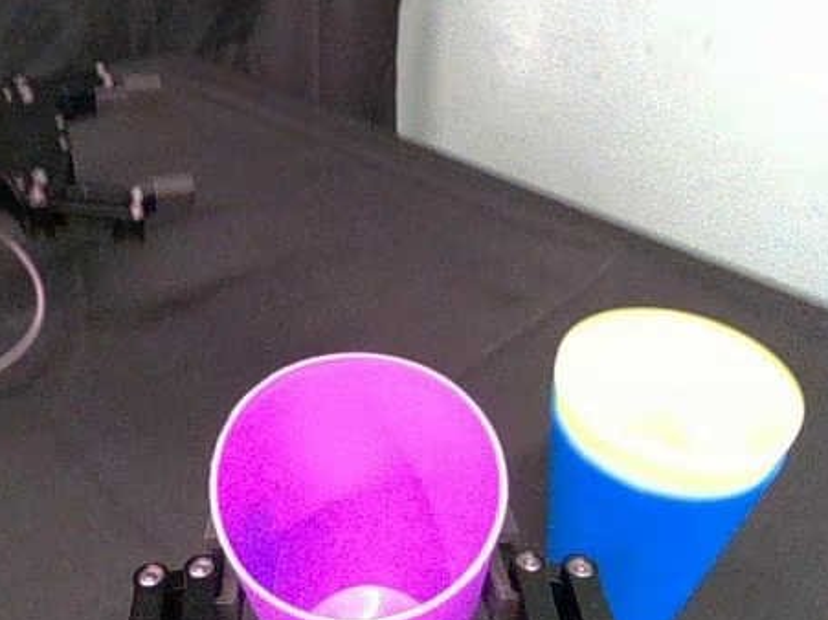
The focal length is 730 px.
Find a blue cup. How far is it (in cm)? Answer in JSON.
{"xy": [654, 543], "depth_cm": 19.7}
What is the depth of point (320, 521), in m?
0.190
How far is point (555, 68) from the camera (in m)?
0.761
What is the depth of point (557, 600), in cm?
15.2
